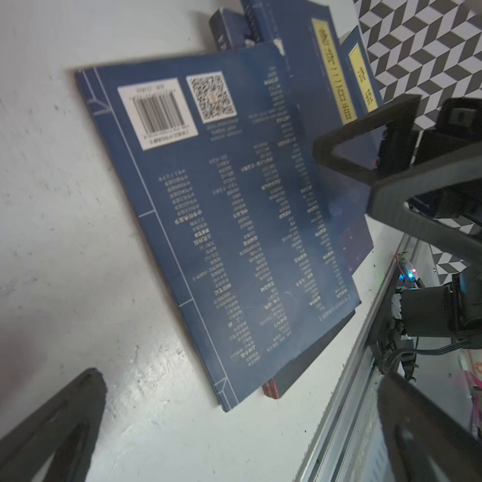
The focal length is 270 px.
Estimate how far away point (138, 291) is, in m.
0.148
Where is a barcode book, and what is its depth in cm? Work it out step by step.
Position in the image: (232, 233)
Edge pixels: (173, 57), (304, 351)
Apparent span = √((304 - 173)² + (351 - 57)²) = 322 px
Actual span ≈ 20.0 cm
Distance = focal length · actual span / apparent span = 270 · 20.0 / 322 = 16.8 cm
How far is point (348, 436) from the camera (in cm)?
26.8
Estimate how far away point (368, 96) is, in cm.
36.2
